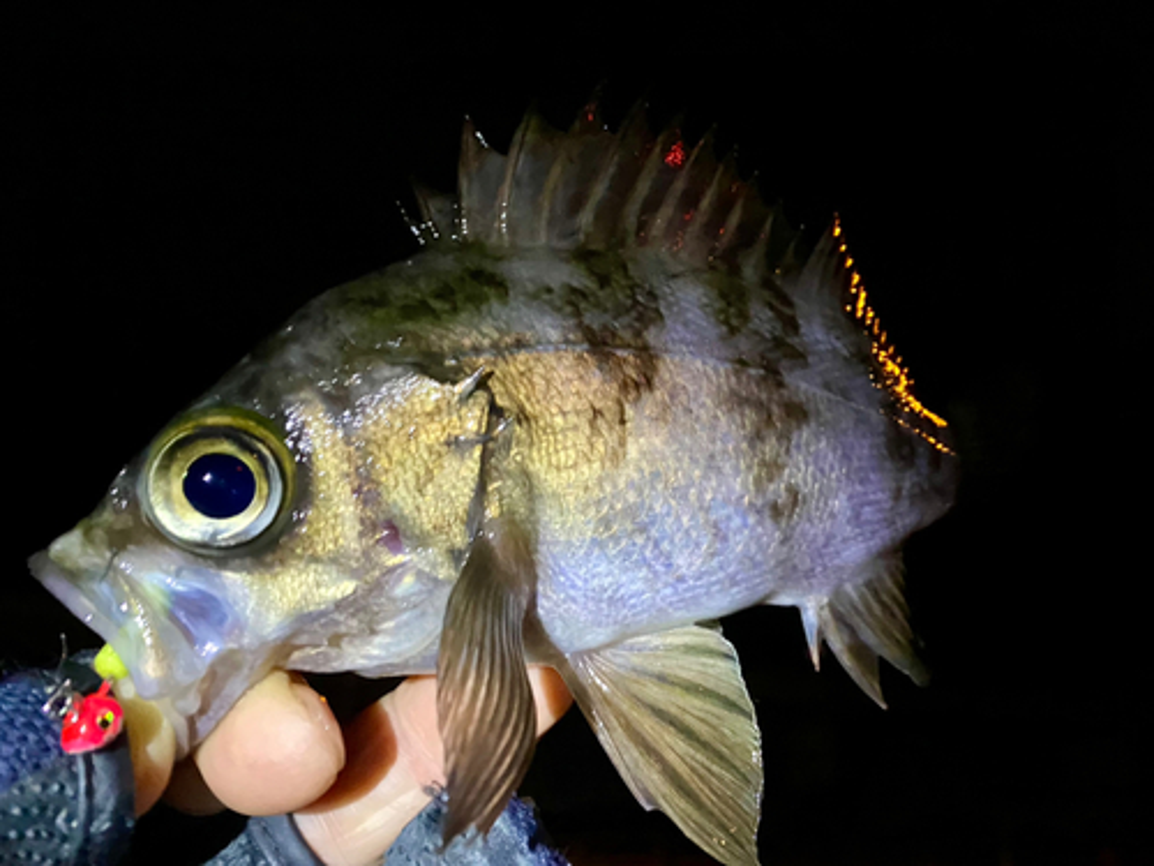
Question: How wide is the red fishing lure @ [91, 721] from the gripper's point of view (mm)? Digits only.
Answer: 8

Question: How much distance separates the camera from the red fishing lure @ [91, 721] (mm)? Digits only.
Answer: 120

